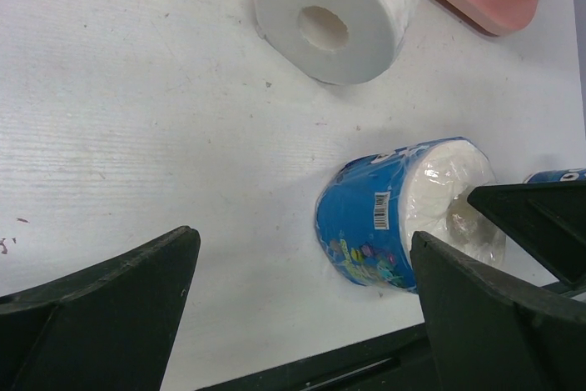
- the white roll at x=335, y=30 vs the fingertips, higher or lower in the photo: higher
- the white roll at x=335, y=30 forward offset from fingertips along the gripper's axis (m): 0.171
